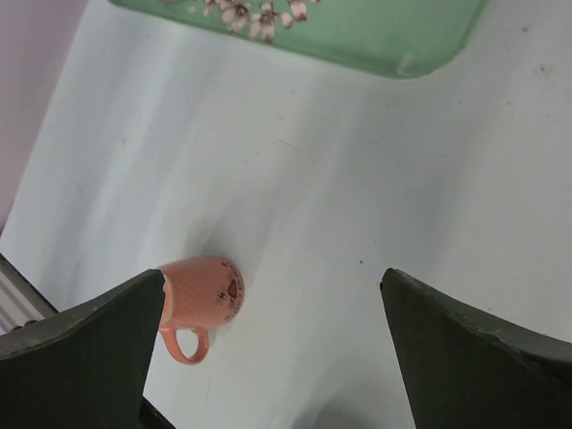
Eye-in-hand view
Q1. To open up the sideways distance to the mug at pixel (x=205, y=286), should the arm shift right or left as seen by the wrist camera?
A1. right

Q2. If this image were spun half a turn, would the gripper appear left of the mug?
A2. yes

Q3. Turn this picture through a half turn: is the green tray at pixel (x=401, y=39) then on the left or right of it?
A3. left

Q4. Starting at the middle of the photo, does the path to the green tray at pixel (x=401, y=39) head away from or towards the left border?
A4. away from

